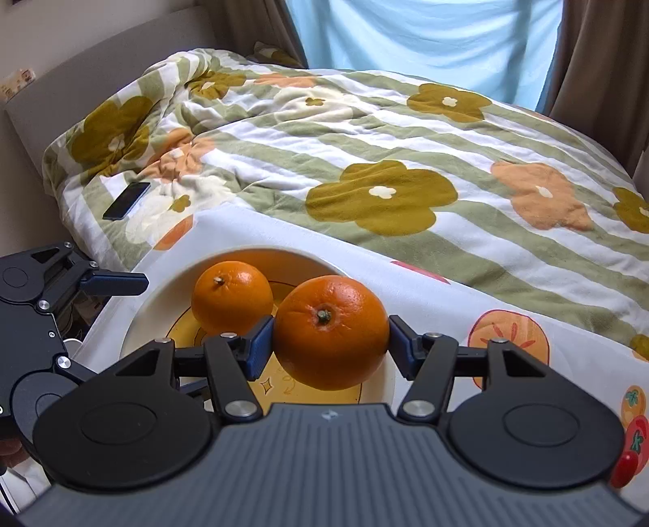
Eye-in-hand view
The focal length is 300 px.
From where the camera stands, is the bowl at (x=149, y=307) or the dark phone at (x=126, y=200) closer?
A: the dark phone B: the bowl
B: the bowl
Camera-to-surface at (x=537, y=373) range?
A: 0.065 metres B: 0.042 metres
A: 0.065 metres
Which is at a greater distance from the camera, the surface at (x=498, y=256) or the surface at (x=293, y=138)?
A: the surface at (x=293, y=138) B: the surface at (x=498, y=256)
A: the surface at (x=293, y=138)
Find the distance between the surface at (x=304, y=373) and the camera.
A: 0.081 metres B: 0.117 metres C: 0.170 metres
B: 0.117 metres
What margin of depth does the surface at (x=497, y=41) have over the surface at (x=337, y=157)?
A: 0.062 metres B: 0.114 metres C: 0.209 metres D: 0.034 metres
C: 0.209 metres
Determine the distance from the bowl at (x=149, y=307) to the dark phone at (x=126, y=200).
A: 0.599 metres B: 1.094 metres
A: 0.599 metres
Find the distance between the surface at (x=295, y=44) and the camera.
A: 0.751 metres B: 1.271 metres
B: 1.271 metres
